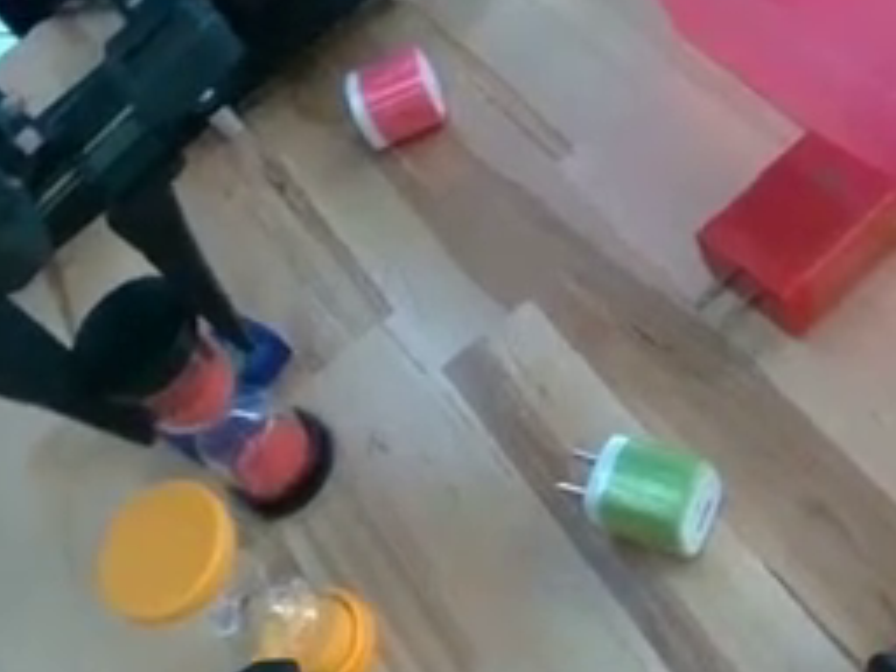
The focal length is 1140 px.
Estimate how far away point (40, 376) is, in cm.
36.9
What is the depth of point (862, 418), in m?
0.370
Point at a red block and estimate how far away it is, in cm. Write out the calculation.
Location: (813, 222)
Endpoints: (742, 292), (871, 169)
Span in the image = √((871 − 742)² + (292 − 169)²) = 178 px
True span ≈ 5.9 cm
Depth = focal length × true span / span in the image = 1140 × 5.9 / 178 = 37.8 cm
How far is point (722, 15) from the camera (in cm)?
40.8
